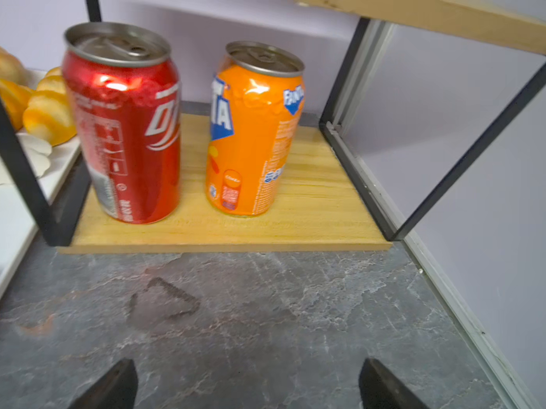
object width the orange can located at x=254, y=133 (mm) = 60
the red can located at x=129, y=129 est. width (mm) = 62
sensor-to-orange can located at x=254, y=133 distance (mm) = 173
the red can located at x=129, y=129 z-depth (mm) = 149
